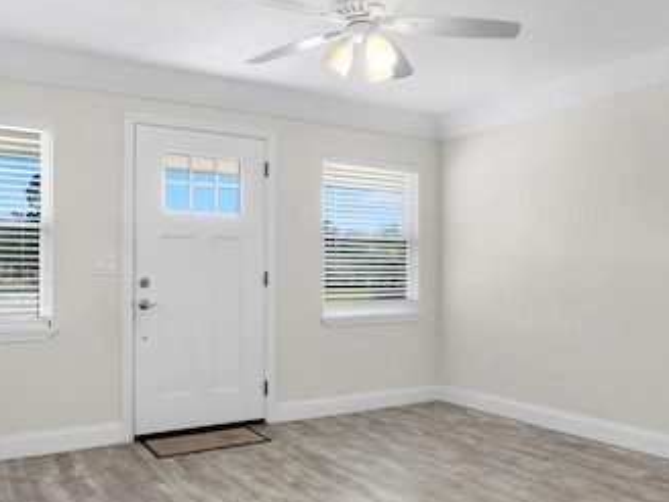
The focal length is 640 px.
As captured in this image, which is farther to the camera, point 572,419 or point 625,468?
point 572,419

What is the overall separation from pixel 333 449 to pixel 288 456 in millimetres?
314

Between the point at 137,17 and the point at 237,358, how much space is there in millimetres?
2445

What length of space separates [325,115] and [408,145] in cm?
89

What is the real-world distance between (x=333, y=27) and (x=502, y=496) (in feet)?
8.95

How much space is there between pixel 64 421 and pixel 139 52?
2452 millimetres

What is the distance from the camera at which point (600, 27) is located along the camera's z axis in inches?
146

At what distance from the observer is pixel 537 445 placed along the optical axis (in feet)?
13.8

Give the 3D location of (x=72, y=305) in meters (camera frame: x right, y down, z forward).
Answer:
(-1.71, 0.37, 4.39)

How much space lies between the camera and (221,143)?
498 cm

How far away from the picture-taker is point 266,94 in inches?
201

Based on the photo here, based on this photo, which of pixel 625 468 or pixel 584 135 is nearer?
pixel 625 468

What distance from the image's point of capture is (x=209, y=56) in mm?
4392

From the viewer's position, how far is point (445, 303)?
19.2ft

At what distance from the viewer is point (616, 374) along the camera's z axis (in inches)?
166

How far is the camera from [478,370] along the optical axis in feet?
17.8

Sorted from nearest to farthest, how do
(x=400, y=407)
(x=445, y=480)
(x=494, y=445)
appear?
1. (x=445, y=480)
2. (x=494, y=445)
3. (x=400, y=407)

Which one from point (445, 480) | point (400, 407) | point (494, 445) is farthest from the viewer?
point (400, 407)

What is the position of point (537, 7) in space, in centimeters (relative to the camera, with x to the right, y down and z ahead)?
(109, -129, 347)

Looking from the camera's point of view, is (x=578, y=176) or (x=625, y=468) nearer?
(x=625, y=468)

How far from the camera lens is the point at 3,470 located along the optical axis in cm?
391

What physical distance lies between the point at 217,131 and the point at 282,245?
3.24 feet

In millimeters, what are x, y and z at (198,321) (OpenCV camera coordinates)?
(-986, 531, 4824)
